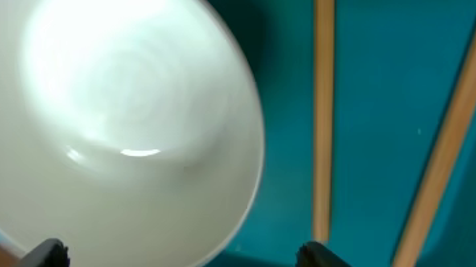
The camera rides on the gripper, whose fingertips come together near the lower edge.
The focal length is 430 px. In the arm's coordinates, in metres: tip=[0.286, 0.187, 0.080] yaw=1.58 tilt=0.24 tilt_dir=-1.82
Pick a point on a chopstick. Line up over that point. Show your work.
Chopstick: at (411, 242)
Going straight down, the gripper lands at: (224, 136)
Gap right in the picture ≈ 0.074 m
Gap up in the picture ≈ -0.042 m
Picture right, in the arm's axes = (cos(yaw), sin(yaw)) = (cos(1.58), sin(1.58)) = (-0.009, 1.000)
Picture up, in the arm's axes = (-sin(yaw), cos(yaw)) = (-1.000, -0.009)
Move = gap right * picture right + gap up * picture up = 0.074 * (-0.009, 1.000) + (-0.042) * (-1.000, -0.009) = (0.041, 0.074) m
Target = tip + move = (0.286, 0.187) + (0.041, 0.074) = (0.327, 0.261) m
Distance to move = sqrt(0.041^2 + 0.074^2) = 0.085 m
Lined up already (within 0.02 m)? 0.085 >= 0.02, so no
